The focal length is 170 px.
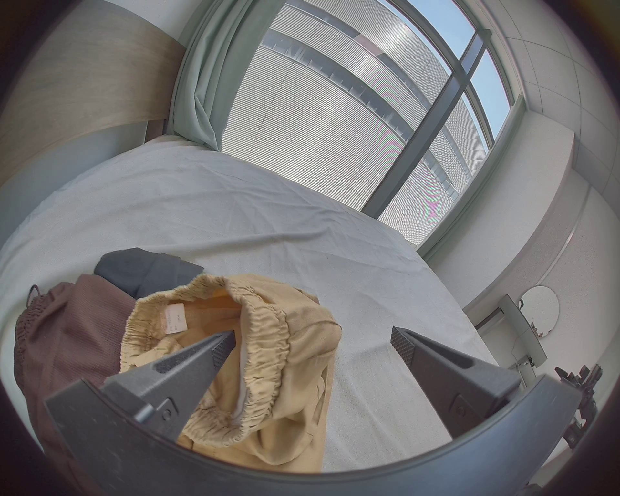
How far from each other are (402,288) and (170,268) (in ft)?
2.249

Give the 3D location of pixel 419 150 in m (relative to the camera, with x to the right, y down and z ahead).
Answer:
(0.864, -0.775, 1.059)

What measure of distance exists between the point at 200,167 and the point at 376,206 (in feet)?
4.261

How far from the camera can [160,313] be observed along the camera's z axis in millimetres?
124

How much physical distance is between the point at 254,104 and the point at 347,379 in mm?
1180

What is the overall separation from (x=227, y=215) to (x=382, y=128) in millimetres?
1251

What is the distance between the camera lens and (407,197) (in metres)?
1.358

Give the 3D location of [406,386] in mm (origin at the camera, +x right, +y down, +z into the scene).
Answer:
(204, 291, 259)

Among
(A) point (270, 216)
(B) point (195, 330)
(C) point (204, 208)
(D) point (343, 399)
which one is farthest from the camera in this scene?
(A) point (270, 216)

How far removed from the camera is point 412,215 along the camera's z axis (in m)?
1.516

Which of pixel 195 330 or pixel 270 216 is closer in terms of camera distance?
pixel 195 330

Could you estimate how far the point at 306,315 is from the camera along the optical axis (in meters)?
0.118

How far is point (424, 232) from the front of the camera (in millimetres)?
1719

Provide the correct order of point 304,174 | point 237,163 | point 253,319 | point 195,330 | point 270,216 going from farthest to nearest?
point 304,174
point 237,163
point 270,216
point 195,330
point 253,319

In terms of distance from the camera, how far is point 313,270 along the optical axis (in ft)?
1.326

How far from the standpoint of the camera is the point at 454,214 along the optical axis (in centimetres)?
149.1

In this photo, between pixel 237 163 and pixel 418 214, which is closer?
pixel 237 163

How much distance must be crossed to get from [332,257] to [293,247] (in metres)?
0.131

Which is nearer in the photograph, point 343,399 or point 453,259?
point 343,399

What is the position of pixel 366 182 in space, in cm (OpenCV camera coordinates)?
(46.8, -54.6, 128.9)

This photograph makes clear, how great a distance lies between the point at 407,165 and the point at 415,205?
44.6 centimetres

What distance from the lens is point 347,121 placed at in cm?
92.5

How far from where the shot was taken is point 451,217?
1512 millimetres
